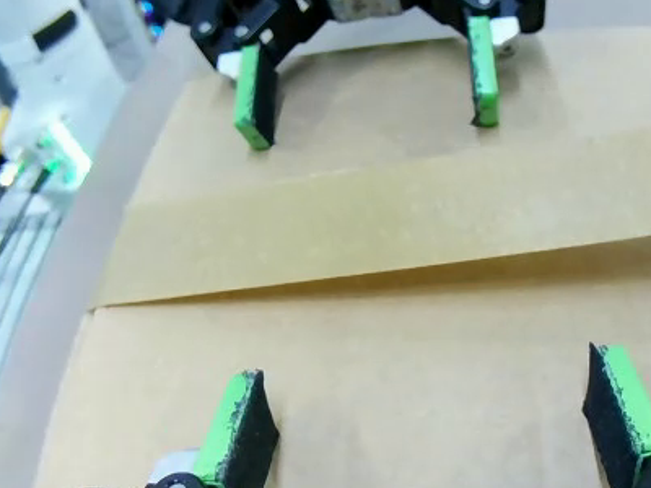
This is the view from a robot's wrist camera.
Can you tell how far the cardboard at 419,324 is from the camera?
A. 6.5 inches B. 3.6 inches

A. 6.5 inches

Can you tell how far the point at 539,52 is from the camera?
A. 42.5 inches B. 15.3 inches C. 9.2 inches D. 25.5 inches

C. 9.2 inches

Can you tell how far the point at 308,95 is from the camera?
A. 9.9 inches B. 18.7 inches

A. 9.9 inches

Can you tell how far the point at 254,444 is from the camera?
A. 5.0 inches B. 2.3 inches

A. 5.0 inches

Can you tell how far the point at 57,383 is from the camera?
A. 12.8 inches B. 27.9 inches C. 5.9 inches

A. 12.8 inches

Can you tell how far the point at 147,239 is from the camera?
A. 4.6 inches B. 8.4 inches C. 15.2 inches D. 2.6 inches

B. 8.4 inches

